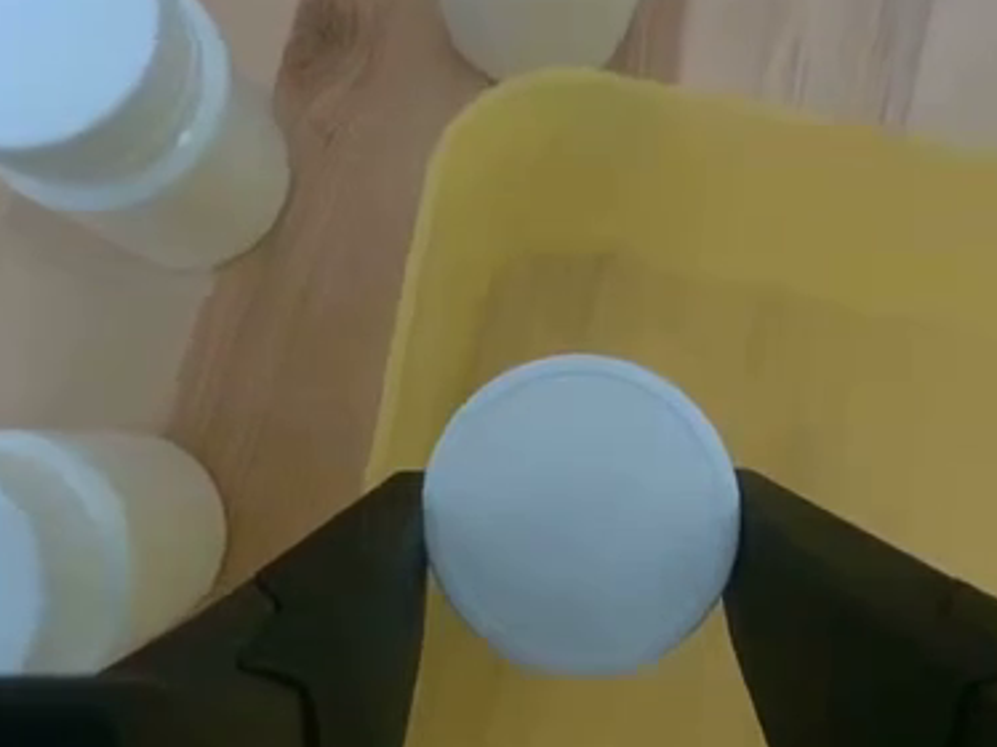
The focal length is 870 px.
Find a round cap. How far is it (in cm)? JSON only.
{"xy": [579, 484], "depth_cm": 9.7}
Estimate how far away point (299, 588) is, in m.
0.072
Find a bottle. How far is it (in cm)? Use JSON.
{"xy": [51, 44], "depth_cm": 10.8}
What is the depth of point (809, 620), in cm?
8.0
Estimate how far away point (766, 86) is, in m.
0.183
